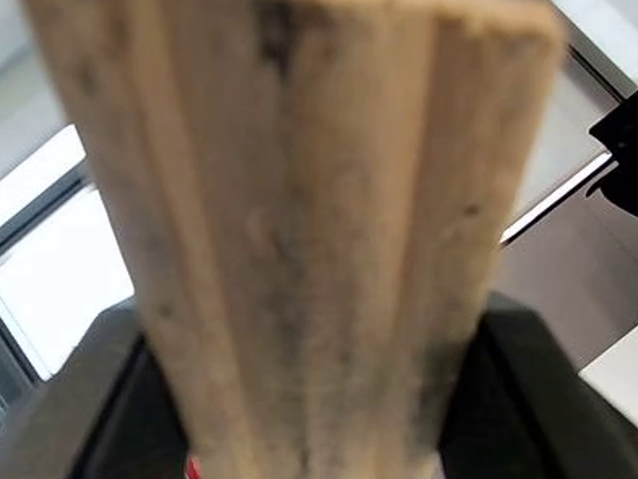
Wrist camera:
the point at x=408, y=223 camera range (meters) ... 0.059
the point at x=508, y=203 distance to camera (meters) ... 0.062
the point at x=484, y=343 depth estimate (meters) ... 0.067
